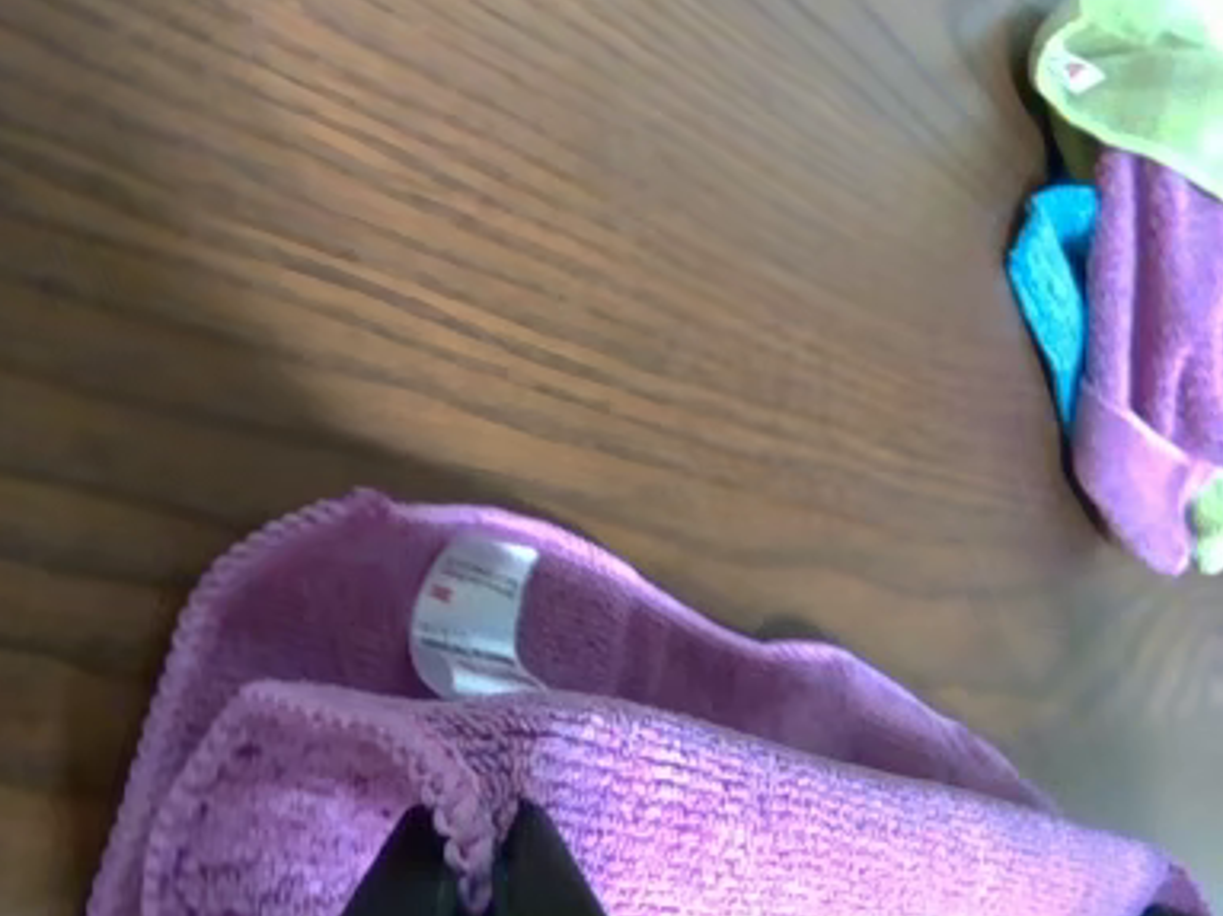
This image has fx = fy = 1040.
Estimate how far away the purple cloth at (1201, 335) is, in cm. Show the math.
Physical size ≈ 15.3 cm
Edges: (1181, 570), (1213, 198)
Apparent size = √((1213 − 1181)² + (570 − 198)²) = 373 px
Depth = focal length × physical size ÷ apparent size = 1040 × 15.3 ÷ 373 = 42.7 cm
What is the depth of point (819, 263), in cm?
28.1
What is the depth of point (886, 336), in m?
0.305
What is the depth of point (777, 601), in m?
0.247
